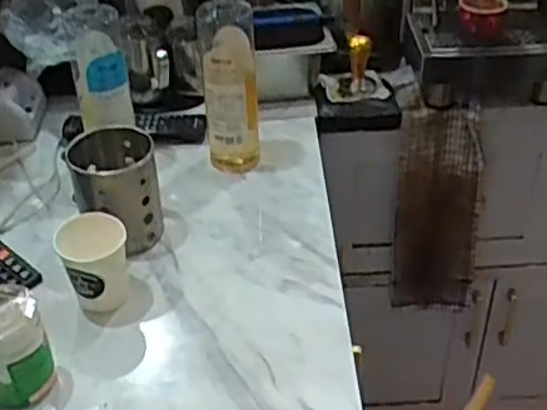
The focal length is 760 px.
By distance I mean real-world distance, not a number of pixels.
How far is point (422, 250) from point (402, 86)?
0.927ft

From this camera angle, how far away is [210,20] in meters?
0.981

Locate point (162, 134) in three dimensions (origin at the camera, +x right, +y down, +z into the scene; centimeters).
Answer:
(-16.8, -10.7, 114.1)

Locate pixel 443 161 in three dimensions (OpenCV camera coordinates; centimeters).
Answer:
(26.1, -6.6, 117.4)

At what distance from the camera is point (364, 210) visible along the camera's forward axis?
1.251 metres

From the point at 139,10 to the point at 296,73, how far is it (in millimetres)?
273

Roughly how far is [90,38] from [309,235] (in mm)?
383

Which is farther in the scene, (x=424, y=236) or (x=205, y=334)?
(x=424, y=236)

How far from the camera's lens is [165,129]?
1137mm

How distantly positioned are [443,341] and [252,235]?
64.8 centimetres

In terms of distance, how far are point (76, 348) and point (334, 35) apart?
65.4 cm

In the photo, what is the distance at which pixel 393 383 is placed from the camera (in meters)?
1.535

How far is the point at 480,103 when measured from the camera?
44.14 inches

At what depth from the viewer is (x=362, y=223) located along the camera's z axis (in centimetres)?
127.2

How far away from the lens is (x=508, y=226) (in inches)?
50.65

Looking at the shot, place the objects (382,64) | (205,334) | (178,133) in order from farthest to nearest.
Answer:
(382,64), (178,133), (205,334)

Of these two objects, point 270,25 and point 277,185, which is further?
point 270,25

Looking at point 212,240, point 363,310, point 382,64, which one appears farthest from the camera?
point 363,310

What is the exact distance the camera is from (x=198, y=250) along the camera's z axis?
920mm

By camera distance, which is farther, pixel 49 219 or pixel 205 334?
pixel 49 219

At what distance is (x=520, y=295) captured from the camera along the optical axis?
1399 millimetres

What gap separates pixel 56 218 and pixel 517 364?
990mm

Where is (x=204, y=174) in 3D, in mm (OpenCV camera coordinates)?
(-97, -43, 1069)
